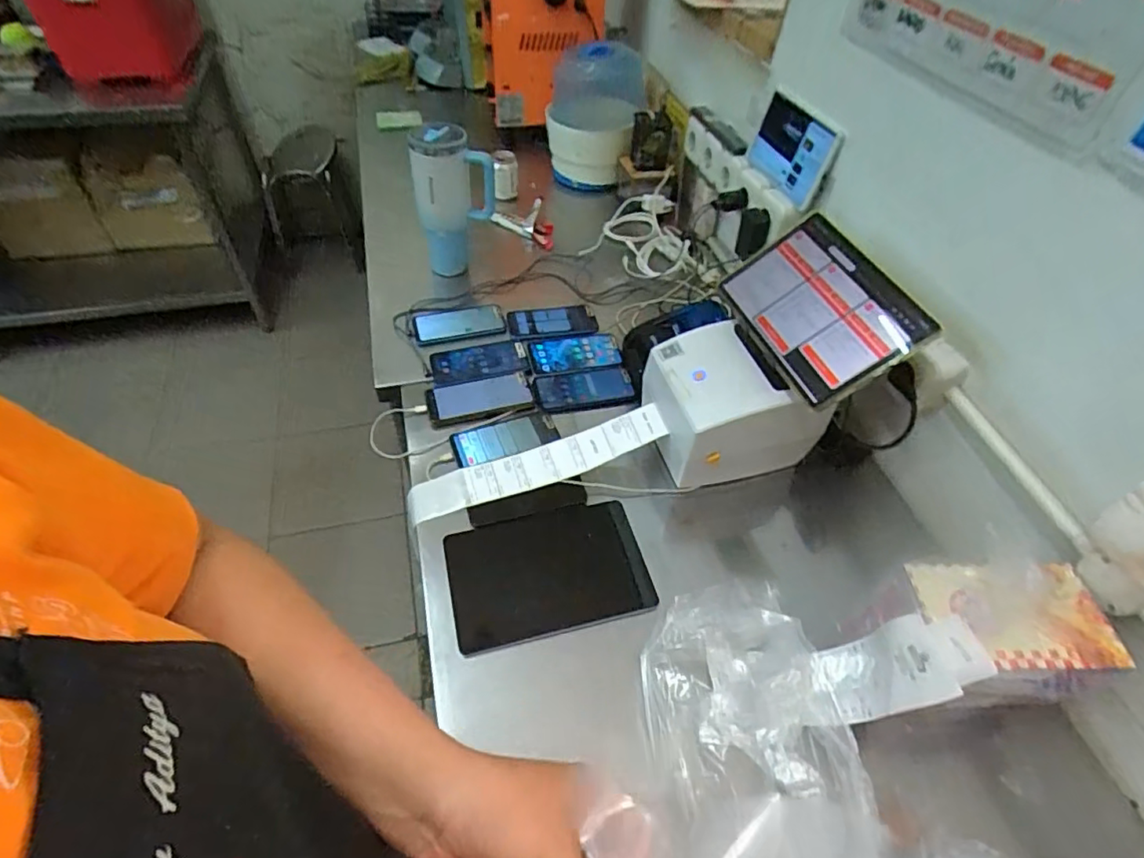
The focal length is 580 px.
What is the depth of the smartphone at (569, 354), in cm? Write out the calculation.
Opposite edges: (528, 359), (619, 348)
Physical span across the view ≈ 15.9 cm
Apparent span = sqrt((619 - 528)^2 + (359 - 348)^2) = 92 px
Distance from the camera = focal length * physical span / apparent span = 580 * 15.9 / 92 = 100.2 cm
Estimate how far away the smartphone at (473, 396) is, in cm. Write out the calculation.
Opposite edges: (427, 409), (530, 389)
Physical span across the view ≈ 16.9 cm
Apparent span = sqrt((530 - 427)^2 + (409 - 389)^2) = 105 px
Distance from the camera = focal length * physical span / apparent span = 580 * 16.9 / 105 = 93.4 cm
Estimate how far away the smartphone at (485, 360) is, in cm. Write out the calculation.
Opposite edges: (431, 371), (526, 354)
Physical span across the view ≈ 16.4 cm
Apparent span = sqrt((526 - 431)^2 + (371 - 354)^2) = 97 px
Distance from the camera = focal length * physical span / apparent span = 580 * 16.4 / 97 = 98.1 cm
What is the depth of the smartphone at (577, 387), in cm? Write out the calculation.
Opposite edges: (535, 397), (632, 384)
Physical span across the view ≈ 16.3 cm
Apparent span = sqrt((632 - 535)^2 + (397 - 384)^2) = 98 px
Distance from the camera = focal length * physical span / apparent span = 580 * 16.3 / 98 = 96.5 cm
